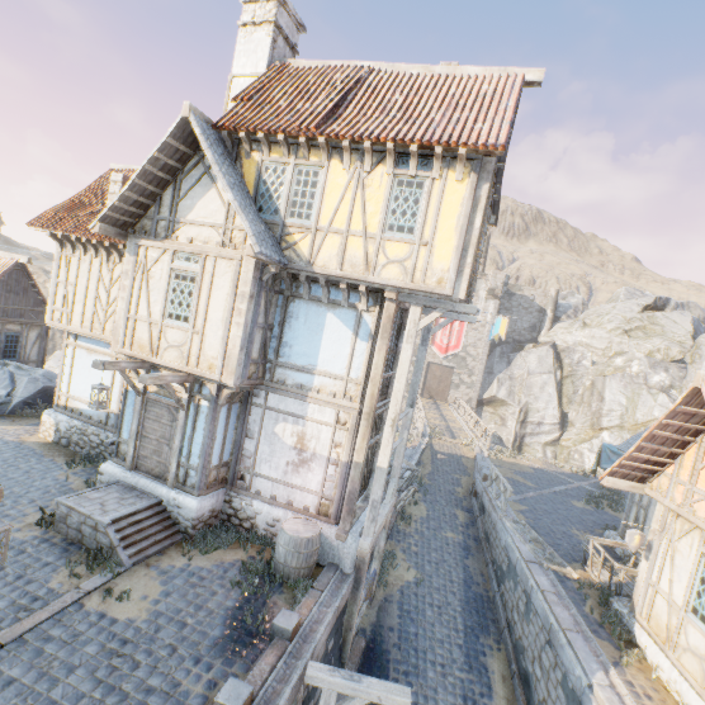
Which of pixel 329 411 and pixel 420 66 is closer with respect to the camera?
pixel 329 411

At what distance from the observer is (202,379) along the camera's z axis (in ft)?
33.2

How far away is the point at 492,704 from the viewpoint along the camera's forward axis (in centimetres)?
1001

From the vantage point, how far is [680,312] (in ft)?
132

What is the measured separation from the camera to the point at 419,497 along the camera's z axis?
61.7 ft

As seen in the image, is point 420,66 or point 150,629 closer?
point 150,629

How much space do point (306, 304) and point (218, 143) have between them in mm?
4263

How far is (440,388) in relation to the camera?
43.7 m

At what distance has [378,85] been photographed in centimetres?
1074

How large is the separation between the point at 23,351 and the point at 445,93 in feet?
72.2

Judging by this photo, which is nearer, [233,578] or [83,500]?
[233,578]

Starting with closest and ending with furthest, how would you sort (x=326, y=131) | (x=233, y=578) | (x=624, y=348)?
(x=233, y=578) < (x=326, y=131) < (x=624, y=348)

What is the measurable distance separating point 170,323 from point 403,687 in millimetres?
9094

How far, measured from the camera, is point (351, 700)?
660 centimetres

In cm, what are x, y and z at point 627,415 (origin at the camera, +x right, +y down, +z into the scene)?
(2359, 542, 3396)

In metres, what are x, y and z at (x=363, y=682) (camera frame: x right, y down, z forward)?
(0.18, 5.52, 6.61)

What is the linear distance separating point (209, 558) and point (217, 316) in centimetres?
565

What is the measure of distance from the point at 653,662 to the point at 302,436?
362 inches

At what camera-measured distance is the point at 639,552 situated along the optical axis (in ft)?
43.0

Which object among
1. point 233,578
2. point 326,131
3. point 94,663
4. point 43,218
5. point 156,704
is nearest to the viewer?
point 156,704

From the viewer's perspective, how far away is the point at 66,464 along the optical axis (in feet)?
41.4

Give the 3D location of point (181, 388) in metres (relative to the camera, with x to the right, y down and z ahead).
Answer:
(-4.18, 0.90, 10.09)

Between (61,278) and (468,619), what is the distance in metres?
17.1
